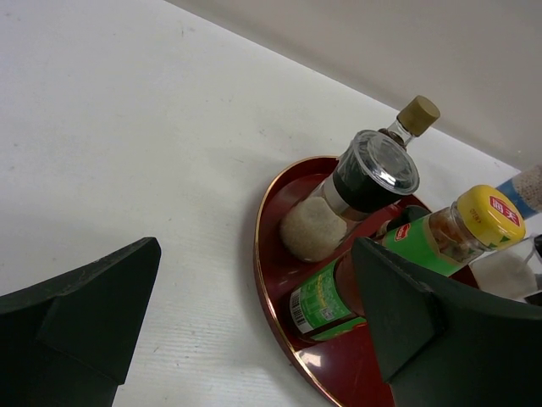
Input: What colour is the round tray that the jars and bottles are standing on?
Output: Dark red
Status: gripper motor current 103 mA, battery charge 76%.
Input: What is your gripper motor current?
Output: My gripper motor current is 103 mA.
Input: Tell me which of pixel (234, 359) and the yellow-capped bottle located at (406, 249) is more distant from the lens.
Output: Pixel (234, 359)
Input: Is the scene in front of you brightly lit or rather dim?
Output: Rather dim, with soft light
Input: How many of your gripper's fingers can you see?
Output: Two
